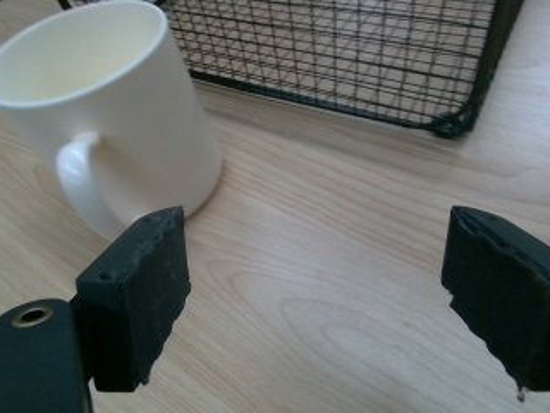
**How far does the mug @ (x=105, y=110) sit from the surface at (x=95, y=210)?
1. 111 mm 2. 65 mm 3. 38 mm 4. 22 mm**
3.

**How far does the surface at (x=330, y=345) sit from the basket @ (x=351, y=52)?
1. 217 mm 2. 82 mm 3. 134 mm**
1.

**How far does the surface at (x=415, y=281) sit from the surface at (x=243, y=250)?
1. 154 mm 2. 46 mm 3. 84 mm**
3.

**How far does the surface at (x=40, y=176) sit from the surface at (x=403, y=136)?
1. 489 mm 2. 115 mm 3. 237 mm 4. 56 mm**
3.

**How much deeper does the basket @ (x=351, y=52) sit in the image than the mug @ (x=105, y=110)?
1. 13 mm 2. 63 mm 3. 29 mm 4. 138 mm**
4.

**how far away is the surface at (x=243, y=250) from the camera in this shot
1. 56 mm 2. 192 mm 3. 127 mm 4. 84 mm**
2.

